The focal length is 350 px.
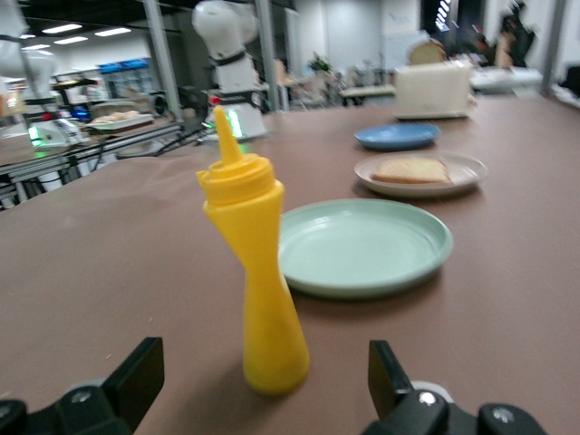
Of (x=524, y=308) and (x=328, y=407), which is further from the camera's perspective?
(x=524, y=308)

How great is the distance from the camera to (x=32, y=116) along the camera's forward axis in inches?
58.84

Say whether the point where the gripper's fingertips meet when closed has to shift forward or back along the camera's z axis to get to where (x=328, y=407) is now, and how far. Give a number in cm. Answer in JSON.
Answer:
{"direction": "forward", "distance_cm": 4.6}

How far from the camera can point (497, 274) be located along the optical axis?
0.320m

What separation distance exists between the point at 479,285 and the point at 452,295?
31mm

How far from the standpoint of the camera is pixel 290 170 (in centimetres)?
72.0

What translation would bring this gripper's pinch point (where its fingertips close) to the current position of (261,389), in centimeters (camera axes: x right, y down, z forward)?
(-0.9, 4.8, 5.7)

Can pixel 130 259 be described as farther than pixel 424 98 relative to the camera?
No

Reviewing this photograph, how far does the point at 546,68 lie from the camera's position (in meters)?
1.376

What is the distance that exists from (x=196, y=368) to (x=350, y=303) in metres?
0.135

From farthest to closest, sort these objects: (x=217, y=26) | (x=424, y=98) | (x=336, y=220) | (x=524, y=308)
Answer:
(x=424, y=98)
(x=217, y=26)
(x=336, y=220)
(x=524, y=308)

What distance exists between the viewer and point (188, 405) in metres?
0.221

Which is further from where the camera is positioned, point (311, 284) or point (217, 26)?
point (217, 26)

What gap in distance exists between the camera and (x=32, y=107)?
147.9 centimetres

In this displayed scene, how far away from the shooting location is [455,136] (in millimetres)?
857

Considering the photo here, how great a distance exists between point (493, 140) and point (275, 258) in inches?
30.44

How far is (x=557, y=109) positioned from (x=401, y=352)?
1.175 metres

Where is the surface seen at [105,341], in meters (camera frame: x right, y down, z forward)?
(-0.154, 0.101, 0.287)

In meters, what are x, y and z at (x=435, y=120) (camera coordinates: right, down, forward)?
(0.452, -0.312, 1.102)

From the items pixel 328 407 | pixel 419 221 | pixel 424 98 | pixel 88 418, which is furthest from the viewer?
pixel 424 98

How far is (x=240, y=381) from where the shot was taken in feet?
0.774

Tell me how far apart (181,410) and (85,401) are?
0.436ft

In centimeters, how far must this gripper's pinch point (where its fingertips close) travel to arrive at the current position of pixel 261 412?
7.5

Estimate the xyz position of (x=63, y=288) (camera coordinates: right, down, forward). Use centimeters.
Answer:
(-24.7, 7.5, 37.5)

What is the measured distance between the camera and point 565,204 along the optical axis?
44.2 centimetres

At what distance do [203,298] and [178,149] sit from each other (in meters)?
0.839

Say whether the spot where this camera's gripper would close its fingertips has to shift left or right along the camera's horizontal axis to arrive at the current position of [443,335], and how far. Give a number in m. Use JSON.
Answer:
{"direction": "right", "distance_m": 0.122}
